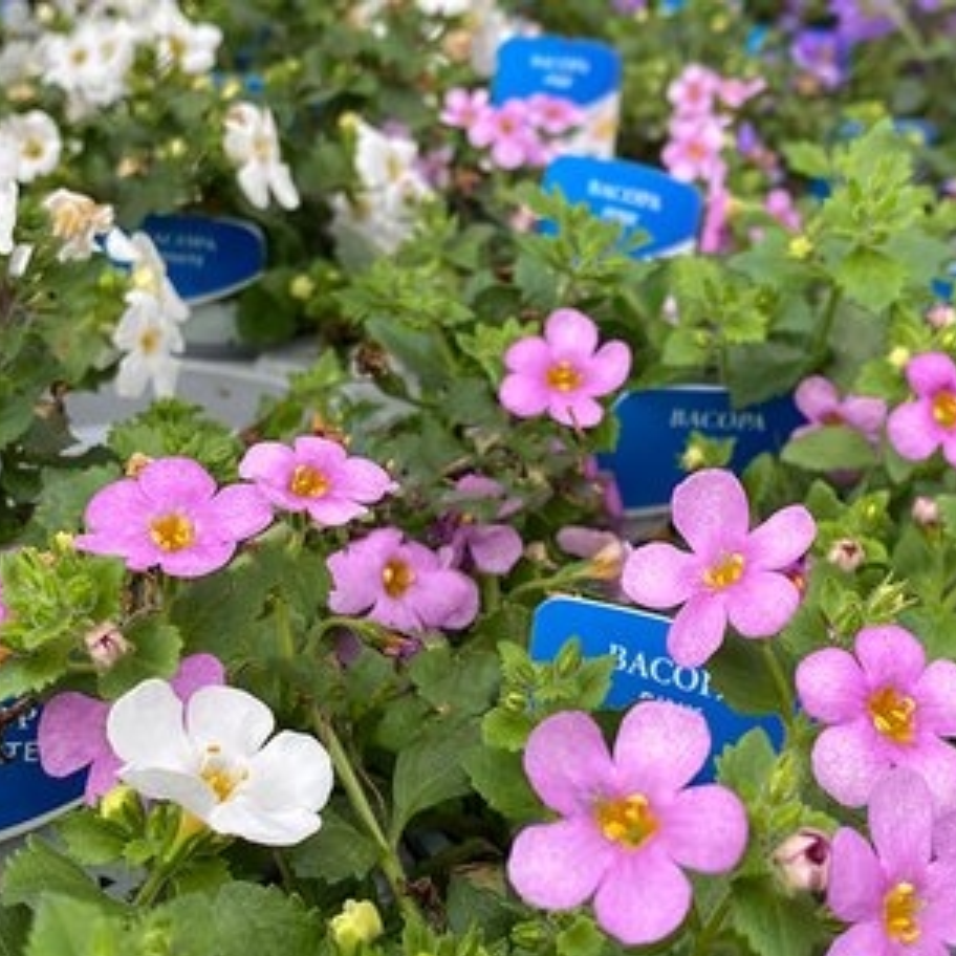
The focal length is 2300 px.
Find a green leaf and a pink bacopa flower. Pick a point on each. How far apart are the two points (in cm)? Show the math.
Green leaf: pixel (272, 951), depth ≈ 22.9 cm
Pink bacopa flower: pixel (624, 819), depth ≈ 21.4 cm
Difference across the image ≈ 3.8 cm
Depth difference = 22.9 - 21.4 = 1.5 cm
Distance = sqrt(difference across the image^2 + depth difference^2) = sqrt(3.8^2 + 1.5^2) = 4.1 cm
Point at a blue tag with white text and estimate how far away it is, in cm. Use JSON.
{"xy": [643, 665], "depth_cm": 27.0}
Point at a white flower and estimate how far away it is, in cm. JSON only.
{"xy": [221, 762], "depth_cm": 23.4}
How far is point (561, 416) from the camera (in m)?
0.32
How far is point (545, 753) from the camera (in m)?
0.22
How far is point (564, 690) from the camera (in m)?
0.24
